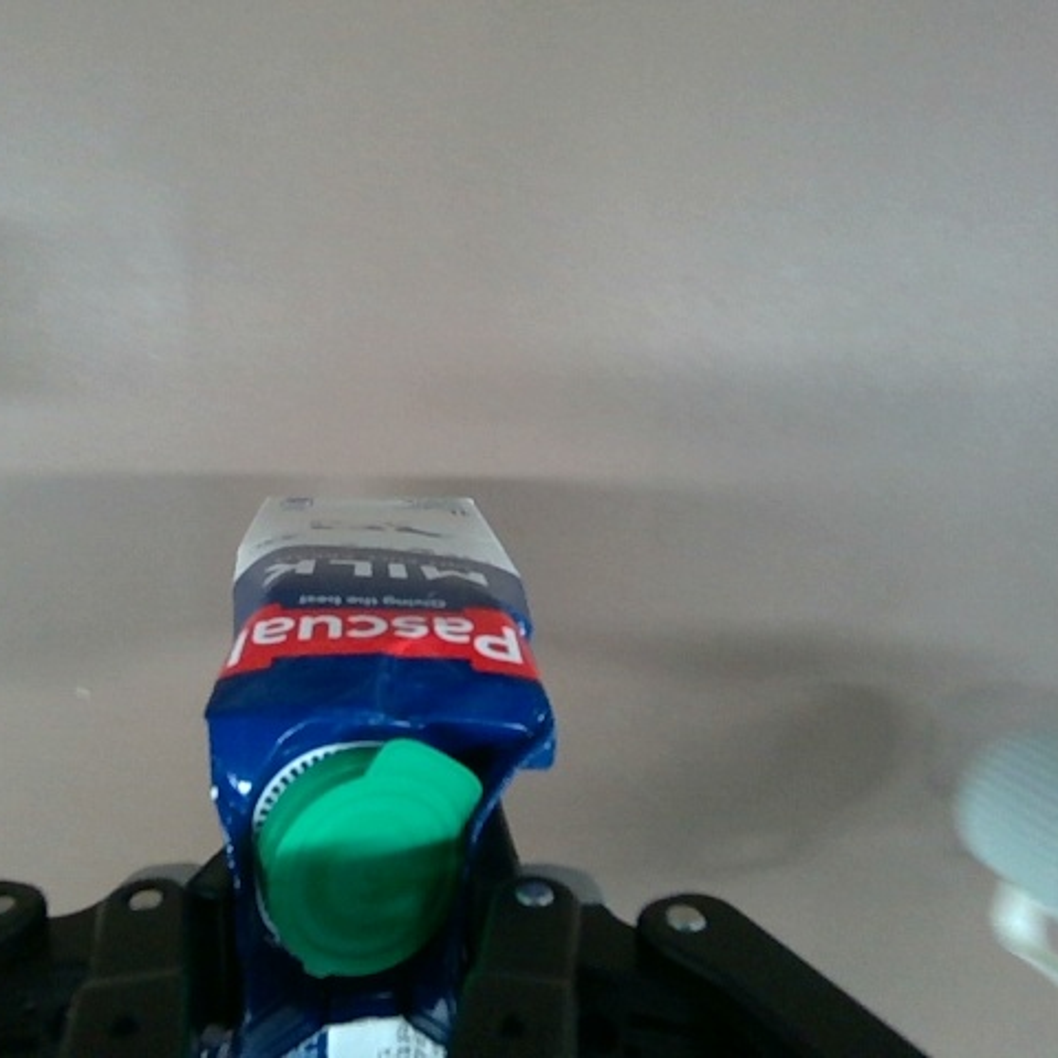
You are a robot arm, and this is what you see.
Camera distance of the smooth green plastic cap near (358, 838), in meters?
0.114 meters
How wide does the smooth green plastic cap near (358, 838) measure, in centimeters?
2.7 centimeters
